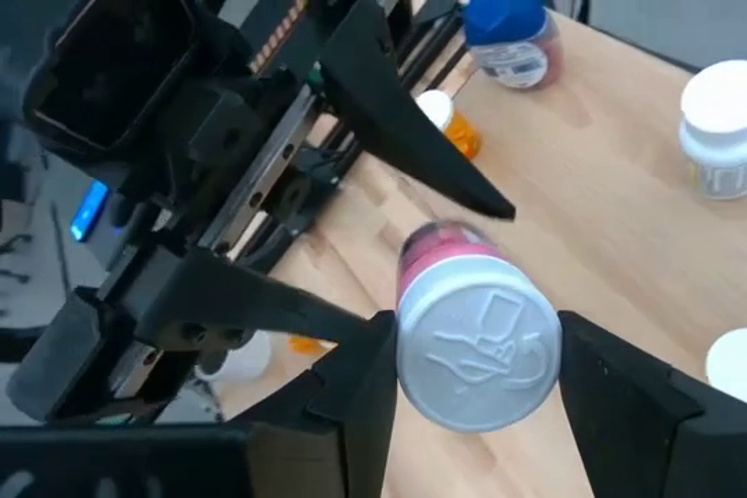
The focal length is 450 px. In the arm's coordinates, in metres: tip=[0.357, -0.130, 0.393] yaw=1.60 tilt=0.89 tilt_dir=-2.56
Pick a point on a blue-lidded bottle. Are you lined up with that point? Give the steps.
Blue-lidded bottle: at (505, 33)
Going straight down, the gripper lands at: (481, 328)
Offset right in the image ~ -0.050 m (measured parallel to the ground, though from here the point appears right of the landing spot)
Offset up in the image ~ 0.260 m
Image right, in the arm's axes = (cos(yaw), sin(yaw)) = (cos(1.60), sin(1.60)) = (-0.029, 1.000)
Image up, in the arm's axes = (-sin(yaw), cos(yaw)) = (-1.000, -0.029)
Move = offset right * image right + offset up * image up = -0.050 * (-0.029, 1.000) + 0.260 * (-1.000, -0.029) = (-0.259, -0.058) m
Target = tip + move = (0.357, -0.130) + (-0.259, -0.058) = (0.098, -0.188) m
Distance to move = sqrt((-0.259)**2 + (-0.058)**2) = 0.265 m
Lined up (within 0.02 m)? 0.265 >= 0.02, so no
